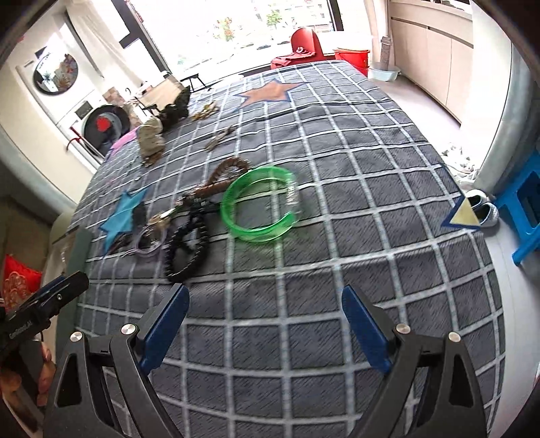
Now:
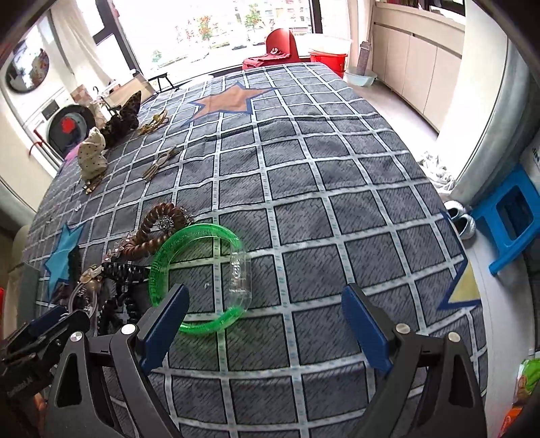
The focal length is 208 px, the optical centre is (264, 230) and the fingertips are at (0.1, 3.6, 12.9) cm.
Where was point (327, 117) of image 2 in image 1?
[349, 102]
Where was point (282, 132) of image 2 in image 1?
[316, 113]
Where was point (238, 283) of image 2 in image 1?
[294, 199]
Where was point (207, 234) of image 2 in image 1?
[267, 176]
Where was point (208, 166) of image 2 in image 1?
[261, 137]
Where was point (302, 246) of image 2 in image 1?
[335, 180]
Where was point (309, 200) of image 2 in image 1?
[338, 154]
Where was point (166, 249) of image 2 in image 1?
[234, 187]
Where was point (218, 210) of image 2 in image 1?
[273, 162]
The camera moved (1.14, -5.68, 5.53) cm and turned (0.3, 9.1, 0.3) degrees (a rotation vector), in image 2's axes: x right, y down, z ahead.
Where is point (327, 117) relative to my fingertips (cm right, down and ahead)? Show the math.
Match in image 1: (349, 102)
Lens distortion: too large to triangulate
Estimated depth ≈ 21.1 cm
Right of the camera ≈ 7.4 cm
Down from the camera ≈ -13.3 cm
From the fingertips = (right, down, depth) - fingertips = (7.4, -13.3, 21.1) - (0.1, 3.6, 12.9) = (7.3, -16.9, 8.2) cm
Between the fingers? no
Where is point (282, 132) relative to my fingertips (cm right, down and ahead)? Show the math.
Match in image 1: (316, 113)
Lens distortion: too large to triangulate
Estimated depth ≈ 20.3 cm
Right of the camera ≈ 2.0 cm
Down from the camera ≈ -10.4 cm
From the fingertips = (right, down, depth) - fingertips = (2.0, -10.4, 20.3) - (0.1, 3.6, 12.9) = (1.9, -14.0, 7.4) cm
Between the fingers? no
